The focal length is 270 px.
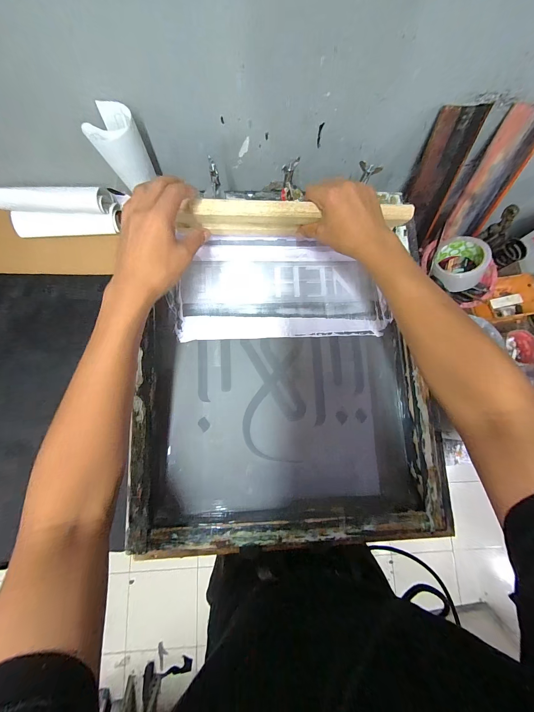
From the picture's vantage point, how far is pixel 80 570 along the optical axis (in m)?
0.222

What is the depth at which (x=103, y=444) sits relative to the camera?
10.48 inches

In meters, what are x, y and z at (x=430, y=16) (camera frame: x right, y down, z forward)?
(0.219, -0.453, 0.356)

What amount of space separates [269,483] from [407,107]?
67.0cm

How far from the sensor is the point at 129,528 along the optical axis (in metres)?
0.363

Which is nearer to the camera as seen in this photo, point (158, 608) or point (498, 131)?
point (498, 131)

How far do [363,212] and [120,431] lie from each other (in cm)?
37.9

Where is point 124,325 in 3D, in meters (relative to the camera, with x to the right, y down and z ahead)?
(-0.146, -0.031, 0.274)

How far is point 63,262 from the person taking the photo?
28.70 inches

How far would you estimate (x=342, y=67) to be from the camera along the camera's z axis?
0.402m

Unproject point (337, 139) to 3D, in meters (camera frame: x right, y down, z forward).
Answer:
(0.134, -0.412, 0.505)

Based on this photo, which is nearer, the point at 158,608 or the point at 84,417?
the point at 84,417

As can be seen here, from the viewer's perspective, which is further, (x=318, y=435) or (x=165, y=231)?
(x=318, y=435)

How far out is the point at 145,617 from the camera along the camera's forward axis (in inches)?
46.54

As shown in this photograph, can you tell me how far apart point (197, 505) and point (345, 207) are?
1.512ft

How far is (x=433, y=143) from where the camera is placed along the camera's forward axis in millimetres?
477

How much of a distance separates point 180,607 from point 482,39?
1988mm

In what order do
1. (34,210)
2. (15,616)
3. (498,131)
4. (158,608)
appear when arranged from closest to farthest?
(15,616), (498,131), (34,210), (158,608)

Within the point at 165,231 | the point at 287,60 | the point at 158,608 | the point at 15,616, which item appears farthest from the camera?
the point at 158,608

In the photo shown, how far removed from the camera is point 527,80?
0.423m

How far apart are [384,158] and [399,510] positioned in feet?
2.166

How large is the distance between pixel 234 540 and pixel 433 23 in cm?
75.7

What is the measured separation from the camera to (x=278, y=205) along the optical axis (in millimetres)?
367
